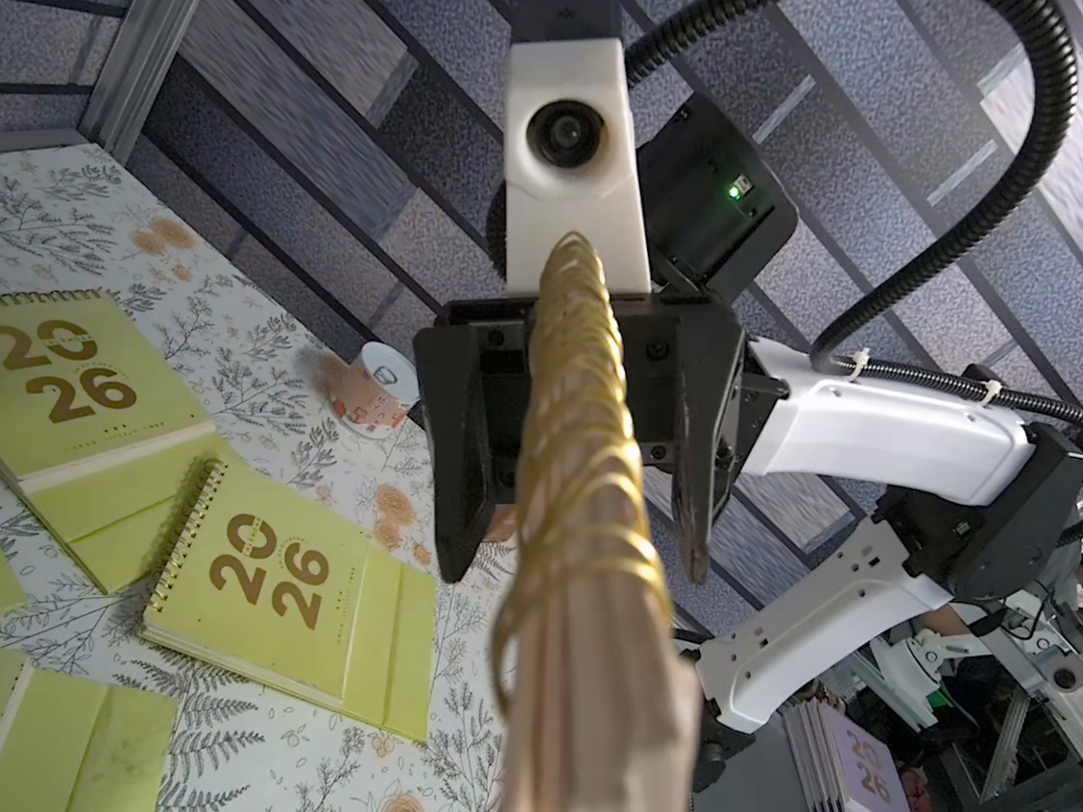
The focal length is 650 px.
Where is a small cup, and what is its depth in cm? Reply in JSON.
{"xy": [377, 385], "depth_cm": 63.7}
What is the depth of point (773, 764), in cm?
84.7
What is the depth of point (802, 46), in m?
0.62
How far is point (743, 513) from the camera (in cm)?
84.6
